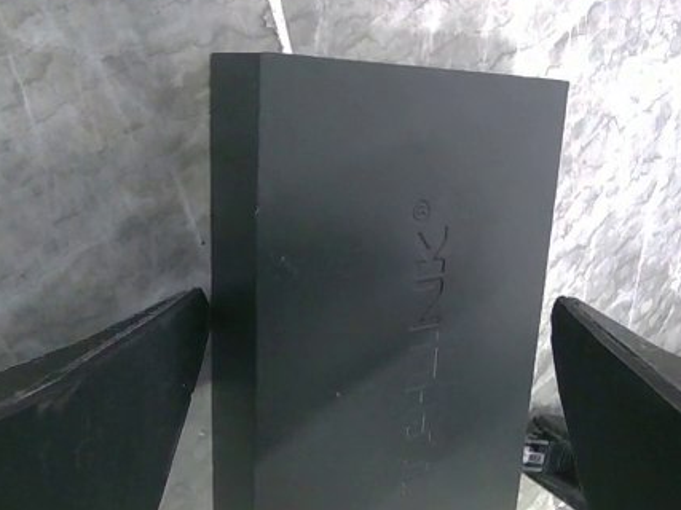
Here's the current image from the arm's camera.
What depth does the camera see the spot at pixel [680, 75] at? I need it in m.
0.252
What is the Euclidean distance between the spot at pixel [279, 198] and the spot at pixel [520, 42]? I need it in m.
0.110
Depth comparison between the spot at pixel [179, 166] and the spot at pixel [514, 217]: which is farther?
spot at pixel [514, 217]
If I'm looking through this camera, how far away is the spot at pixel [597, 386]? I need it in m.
0.110
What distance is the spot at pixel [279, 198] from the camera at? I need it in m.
0.134
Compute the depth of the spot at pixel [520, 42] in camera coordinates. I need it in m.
0.196
